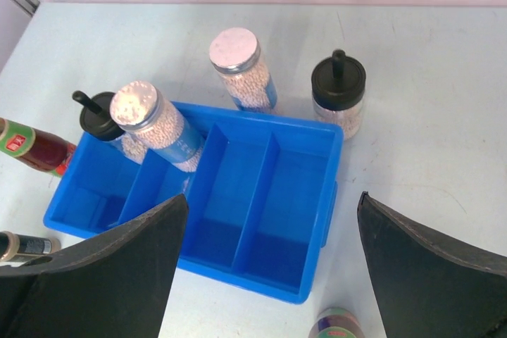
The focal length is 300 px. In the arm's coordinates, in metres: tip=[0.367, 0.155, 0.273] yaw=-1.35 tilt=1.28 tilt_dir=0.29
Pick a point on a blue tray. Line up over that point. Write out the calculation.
Blue tray: at (260, 186)
Where the gripper would land: (308, 248)
Gap right in the image ≈ -0.060 m
Gap up in the image ≈ 0.081 m
Image right, in the arm's axes = (cos(yaw), sin(yaw)) = (cos(-1.35), sin(-1.35)) = (0.219, -0.976)
Image up, in the arm's axes = (-sin(yaw), cos(yaw)) = (0.976, 0.219)
Move = gap right × image right + gap up × image up = -0.060 × (0.219, -0.976) + 0.081 × (0.976, 0.219) = (0.066, 0.076) m
Goal = tip + move = (0.367, 0.155) + (0.066, 0.076) = (0.433, 0.231) m
Distance to move = √(0.066² + 0.076²) = 0.101 m
Lined up before the move (within 0.02 m)? 0.101 ≥ 0.02, so no
